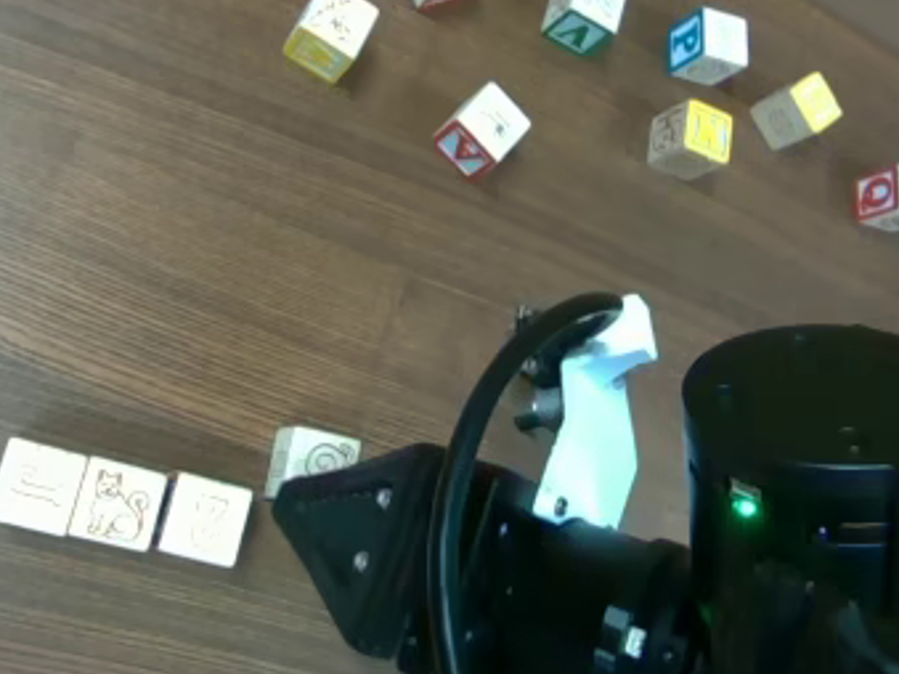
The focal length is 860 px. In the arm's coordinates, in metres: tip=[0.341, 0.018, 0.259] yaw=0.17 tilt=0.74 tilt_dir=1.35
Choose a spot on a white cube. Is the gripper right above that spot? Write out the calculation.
White cube: at (202, 534)
Where the gripper would land: (116, 524)
Offset right in the image ≈ 0.033 m
Offset up in the image ≈ -0.004 m
Image right, in the arm's axes = (cos(yaw), sin(yaw)) = (cos(0.17), sin(0.17)) = (0.986, 0.169)
Image up, in the arm's axes = (-sin(yaw), cos(yaw)) = (-0.169, 0.986)
Move = offset right · image right + offset up · image up = 0.033 · (0.986, 0.169) + (-0.004) · (-0.169, 0.986) = (0.033, 0.002) m
New position = tip + move = (0.341, 0.018) + (0.033, 0.002) = (0.374, 0.020) m
Length of the move = √(0.033² + 0.002²) = 0.033 m
Lined up (within 0.02 m)? 0.033 ≥ 0.02, so no
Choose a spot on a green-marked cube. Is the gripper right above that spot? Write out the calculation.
Green-marked cube: at (584, 6)
Where the gripper would land: (116, 524)
Offset right in the image ≈ 0.221 m
Offset up in the image ≈ 0.257 m
Image right, in the arm's axes = (cos(yaw), sin(yaw)) = (cos(0.17), sin(0.17)) = (0.986, 0.169)
Image up, in the arm's axes = (-sin(yaw), cos(yaw)) = (-0.169, 0.986)
Move = offset right · image right + offset up · image up = 0.221 · (0.986, 0.169) + 0.257 · (-0.169, 0.986) = (0.174, 0.291) m
New position = tip + move = (0.341, 0.018) + (0.174, 0.291) = (0.515, 0.309) m
Length of the move = √(0.174² + 0.291²) = 0.339 m
Lined up (within 0.02 m)? 0.339 ≥ 0.02, so no
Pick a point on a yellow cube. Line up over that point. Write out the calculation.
Yellow cube: at (690, 128)
Where the gripper would land: (116, 524)
Offset right in the image ≈ 0.284 m
Offset up in the image ≈ 0.200 m
Image right, in the arm's axes = (cos(yaw), sin(yaw)) = (cos(0.17), sin(0.17)) = (0.986, 0.169)
Image up, in the arm's axes = (-sin(yaw), cos(yaw)) = (-0.169, 0.986)
Move = offset right · image right + offset up · image up = 0.284 · (0.986, 0.169) + 0.200 · (-0.169, 0.986) = (0.246, 0.245) m
New position = tip + move = (0.341, 0.018) + (0.246, 0.245) = (0.587, 0.263) m
Length of the move = √(0.246² + 0.245²) = 0.347 m
Lined up already (within 0.02 m)? 0.347 ≥ 0.02, so no
